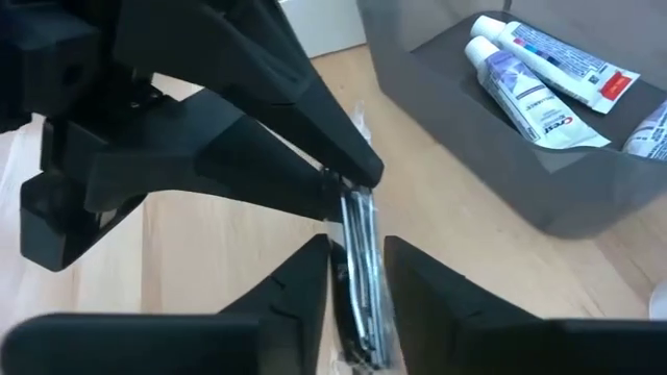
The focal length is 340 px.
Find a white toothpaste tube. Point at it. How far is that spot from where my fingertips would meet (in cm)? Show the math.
Where the fingertips would meet: at (363, 247), depth: about 10.9 cm
White toothpaste tube: at (582, 76), depth: about 20.5 cm
Ahead = object depth - fingertip depth = 20.5 - 10.9 = 9.6 cm
Right of the fingertips: about 14.3 cm
Down from the fingertips: about -8.7 cm
Distance = sqrt(ahead^2 + right^2 + down^2) = sqrt(9.6^2 + 14.3^2 + (-8.7)^2) = 19.3 cm
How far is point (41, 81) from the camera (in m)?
0.084
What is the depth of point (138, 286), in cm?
21.1
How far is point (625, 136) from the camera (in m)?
0.193
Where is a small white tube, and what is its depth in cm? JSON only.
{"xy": [647, 142], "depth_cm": 16.6}
